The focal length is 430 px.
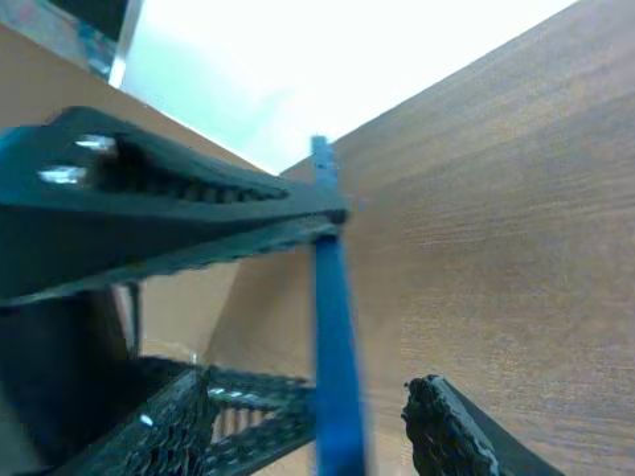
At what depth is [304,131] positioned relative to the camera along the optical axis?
77.3cm

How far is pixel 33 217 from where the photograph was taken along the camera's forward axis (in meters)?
0.074

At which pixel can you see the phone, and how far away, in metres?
(327, 291), 0.086 metres

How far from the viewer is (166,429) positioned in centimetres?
7.1

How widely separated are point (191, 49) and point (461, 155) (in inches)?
18.13

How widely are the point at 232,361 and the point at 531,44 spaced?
595mm

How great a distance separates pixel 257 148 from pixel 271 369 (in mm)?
477

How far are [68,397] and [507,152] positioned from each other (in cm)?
39.7

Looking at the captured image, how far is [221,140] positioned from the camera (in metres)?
0.900

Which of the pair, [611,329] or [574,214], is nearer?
[611,329]

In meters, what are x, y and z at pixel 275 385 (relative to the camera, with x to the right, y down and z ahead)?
(-0.016, 0.055, 0.160)

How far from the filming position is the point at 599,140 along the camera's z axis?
0.326 metres

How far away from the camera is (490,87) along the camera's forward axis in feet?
1.545

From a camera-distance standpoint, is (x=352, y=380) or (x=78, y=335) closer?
(x=352, y=380)

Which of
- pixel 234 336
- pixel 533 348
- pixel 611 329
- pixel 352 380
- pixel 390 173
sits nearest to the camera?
pixel 352 380

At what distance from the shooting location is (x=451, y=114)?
0.512 metres

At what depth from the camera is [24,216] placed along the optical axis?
0.240 ft

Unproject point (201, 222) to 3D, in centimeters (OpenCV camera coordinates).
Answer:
(-2.5, -0.3, 9.1)
